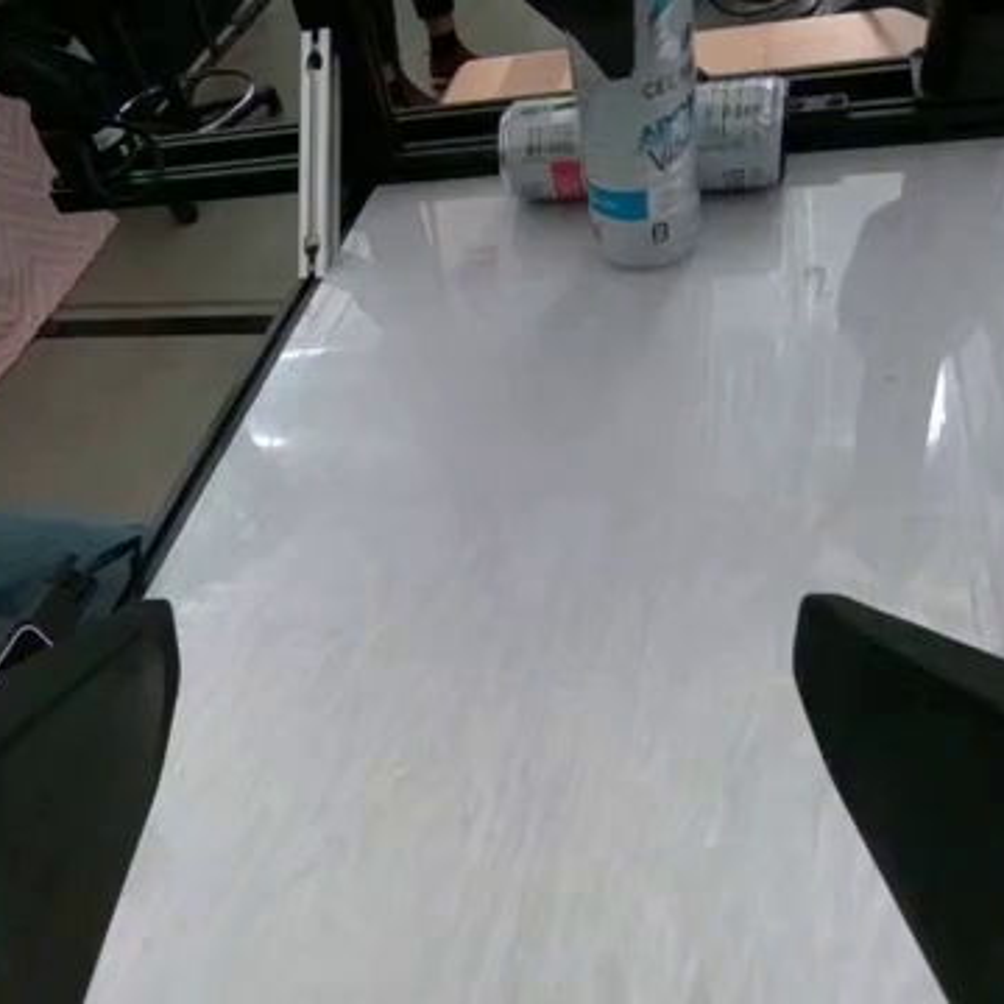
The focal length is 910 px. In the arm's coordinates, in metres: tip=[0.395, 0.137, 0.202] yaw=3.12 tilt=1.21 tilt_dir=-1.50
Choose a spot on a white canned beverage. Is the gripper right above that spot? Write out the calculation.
White canned beverage: pixel (637, 112)
Where the gripper would land: below the picture
Offset right in the picture ~ 0.082 m
Offset up in the picture ~ 0.375 m
Picture right, in the arm's axes = (cos(yaw), sin(yaw)) = (cos(3.12), sin(3.12)) = (-1.000, 0.022)
Picture up, in the arm's axes = (-sin(yaw), cos(yaw)) = (-0.022, -1.000)
Move = offset right * picture right + offset up * picture up = 0.082 * (-1.000, 0.022) + 0.375 * (-0.022, -1.000) = (-0.090, -0.373) m
Target = tip + move = (0.395, 0.137) + (-0.090, -0.373) = (0.305, -0.236) m
Distance to move = sqrt((-0.090)**2 + (-0.373)**2) = 0.384 m
Lined up (within 0.02 m)? 0.384 >= 0.02, so no
